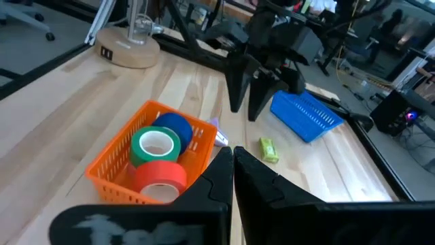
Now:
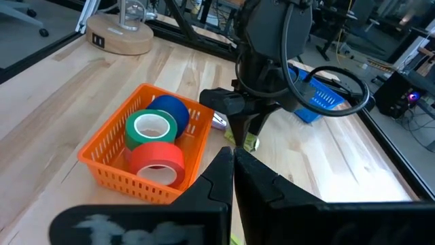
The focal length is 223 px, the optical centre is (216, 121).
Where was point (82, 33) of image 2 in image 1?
[91, 45]
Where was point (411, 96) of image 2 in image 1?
[409, 115]
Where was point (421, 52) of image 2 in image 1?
[419, 72]
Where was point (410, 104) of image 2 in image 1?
[407, 123]
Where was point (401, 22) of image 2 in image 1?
[400, 42]
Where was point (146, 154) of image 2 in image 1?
[150, 173]
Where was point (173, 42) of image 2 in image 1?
[178, 56]
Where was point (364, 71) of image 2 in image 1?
[363, 87]
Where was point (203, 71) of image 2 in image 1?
[207, 86]
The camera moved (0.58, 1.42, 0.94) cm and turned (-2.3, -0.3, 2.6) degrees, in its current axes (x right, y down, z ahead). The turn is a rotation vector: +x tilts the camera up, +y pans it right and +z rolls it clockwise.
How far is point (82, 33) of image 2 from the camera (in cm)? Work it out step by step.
In image 1: (91, 45)
Lens distortion: small
Without the rotation = (91, 45) rotated by (2.3, 0.3, -2.6) degrees = (87, 41)
Parallax in y = 41 - 33 = 8 px, too small to triangulate
Estimated depth ≈ 47.5 cm
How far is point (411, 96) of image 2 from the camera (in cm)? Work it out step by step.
In image 1: (409, 115)
Lens distortion: small
Without the rotation = (409, 115) rotated by (2.3, 0.3, -2.6) degrees = (411, 97)
Parallax in y = 97 - 96 = 1 px, too small to triangulate
Estimated depth ≈ 276.4 cm
